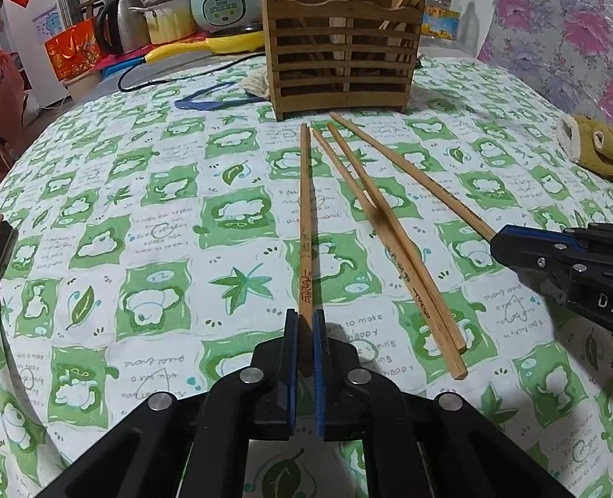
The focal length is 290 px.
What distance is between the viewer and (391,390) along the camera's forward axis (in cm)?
7.4

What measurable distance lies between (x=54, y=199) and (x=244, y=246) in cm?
20.8

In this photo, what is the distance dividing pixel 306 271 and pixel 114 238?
0.423 feet

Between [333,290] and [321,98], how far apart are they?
19.8 centimetres

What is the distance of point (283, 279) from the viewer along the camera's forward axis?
14.8cm

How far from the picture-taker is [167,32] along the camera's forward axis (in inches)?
24.80

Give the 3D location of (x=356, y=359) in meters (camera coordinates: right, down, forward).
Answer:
(0.017, 0.037, 0.093)

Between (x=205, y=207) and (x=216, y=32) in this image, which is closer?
(x=205, y=207)

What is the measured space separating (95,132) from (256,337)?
1.107ft

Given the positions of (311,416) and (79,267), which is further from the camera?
(79,267)

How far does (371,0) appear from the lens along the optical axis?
0.719 feet

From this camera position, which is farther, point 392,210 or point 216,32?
point 216,32

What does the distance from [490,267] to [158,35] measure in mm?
990

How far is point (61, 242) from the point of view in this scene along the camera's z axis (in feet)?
0.532

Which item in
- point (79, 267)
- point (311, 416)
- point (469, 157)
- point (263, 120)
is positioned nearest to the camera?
point (311, 416)

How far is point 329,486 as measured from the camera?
84 mm

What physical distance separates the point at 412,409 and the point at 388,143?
215 millimetres

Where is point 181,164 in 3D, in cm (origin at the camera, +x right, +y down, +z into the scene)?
(-10.0, -6.7, 21.4)

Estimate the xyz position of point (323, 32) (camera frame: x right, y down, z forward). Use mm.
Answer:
(15, -185, 203)

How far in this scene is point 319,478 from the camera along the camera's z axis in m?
0.087

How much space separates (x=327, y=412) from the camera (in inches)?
2.75

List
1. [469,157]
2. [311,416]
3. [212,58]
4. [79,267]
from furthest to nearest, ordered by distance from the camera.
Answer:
[212,58] > [469,157] > [79,267] > [311,416]

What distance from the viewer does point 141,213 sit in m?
0.178
